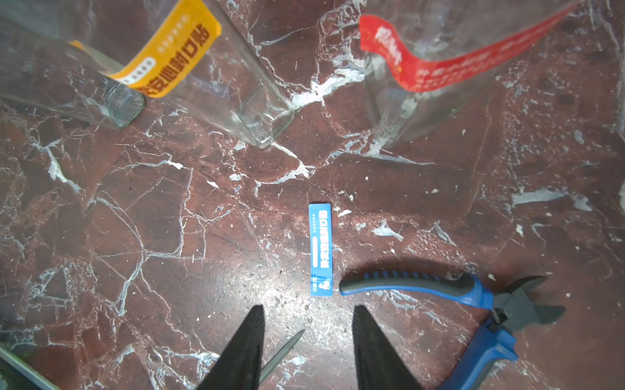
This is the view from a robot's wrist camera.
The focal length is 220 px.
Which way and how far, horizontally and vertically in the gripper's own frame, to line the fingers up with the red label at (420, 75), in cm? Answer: 4.0 right / 8.8 up
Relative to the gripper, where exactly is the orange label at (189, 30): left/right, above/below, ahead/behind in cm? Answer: 5.0 left / 10.3 up / 4.7 forward
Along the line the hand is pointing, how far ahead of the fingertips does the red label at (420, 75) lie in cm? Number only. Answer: 2.6
